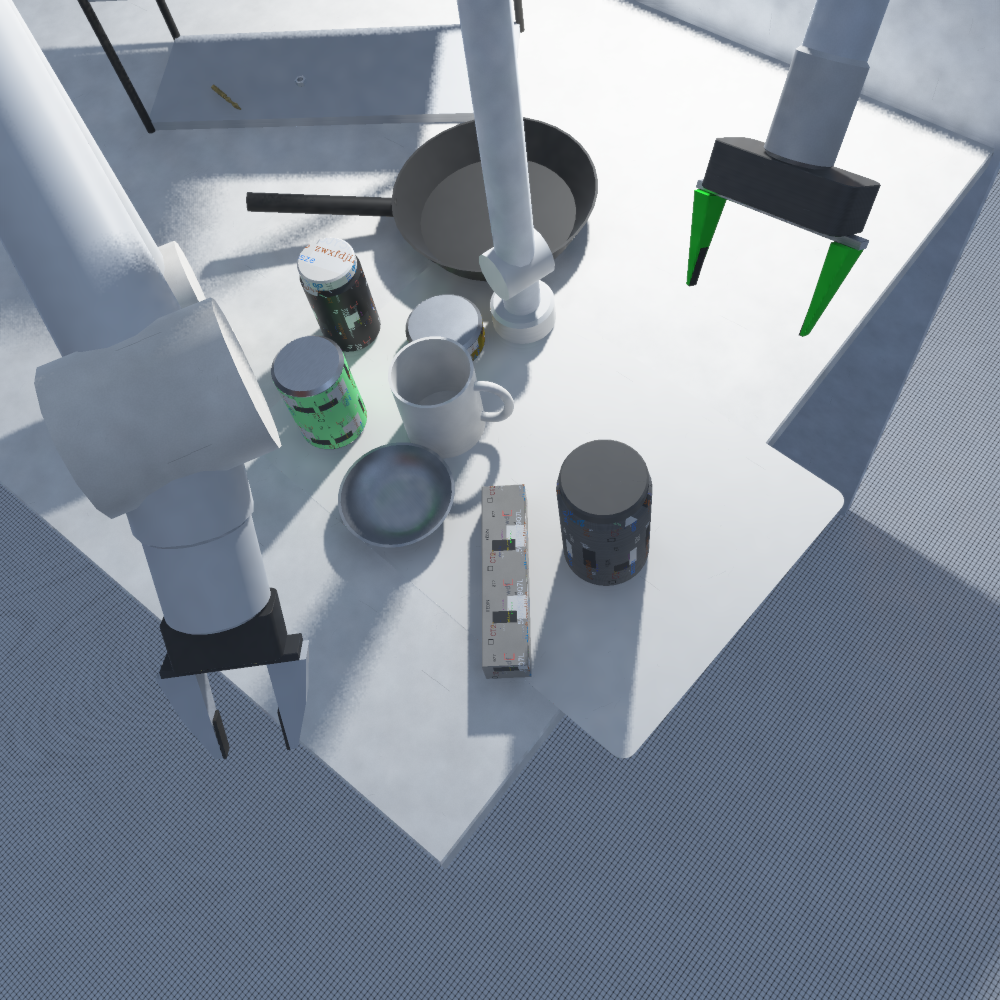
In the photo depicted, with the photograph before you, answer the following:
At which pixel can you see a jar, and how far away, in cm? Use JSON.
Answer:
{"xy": [339, 293], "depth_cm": 103.7}

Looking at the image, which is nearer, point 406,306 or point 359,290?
point 359,290

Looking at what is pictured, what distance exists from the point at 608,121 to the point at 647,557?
59.9 centimetres

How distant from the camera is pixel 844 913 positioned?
1.671 metres

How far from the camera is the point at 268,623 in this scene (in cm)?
61.4

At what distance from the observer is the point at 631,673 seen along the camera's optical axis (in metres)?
0.925

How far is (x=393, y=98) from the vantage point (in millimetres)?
1293

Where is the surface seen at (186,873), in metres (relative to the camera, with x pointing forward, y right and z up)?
(1.817, -0.567, -0.676)

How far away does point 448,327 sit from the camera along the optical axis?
3.564 ft

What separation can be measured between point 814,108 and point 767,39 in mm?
738

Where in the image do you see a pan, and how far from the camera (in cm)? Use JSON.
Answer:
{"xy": [457, 200], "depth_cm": 121.2}

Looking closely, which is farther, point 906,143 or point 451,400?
point 906,143

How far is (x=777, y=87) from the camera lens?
1246mm

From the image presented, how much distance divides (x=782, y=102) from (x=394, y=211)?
24.17 inches

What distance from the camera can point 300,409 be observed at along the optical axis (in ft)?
3.282

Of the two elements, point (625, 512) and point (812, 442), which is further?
point (812, 442)

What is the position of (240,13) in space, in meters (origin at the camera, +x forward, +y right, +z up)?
(1.427, -0.369, 0.691)

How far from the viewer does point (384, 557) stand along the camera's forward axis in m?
1.007

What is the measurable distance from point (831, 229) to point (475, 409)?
460 mm
